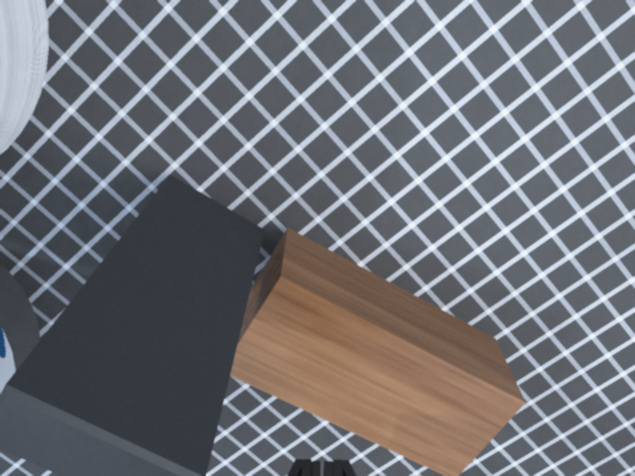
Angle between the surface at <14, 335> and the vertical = 0°
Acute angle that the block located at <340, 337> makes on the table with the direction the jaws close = 30°
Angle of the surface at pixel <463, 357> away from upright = 0°
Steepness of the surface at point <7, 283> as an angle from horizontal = 90°
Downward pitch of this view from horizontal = 66°
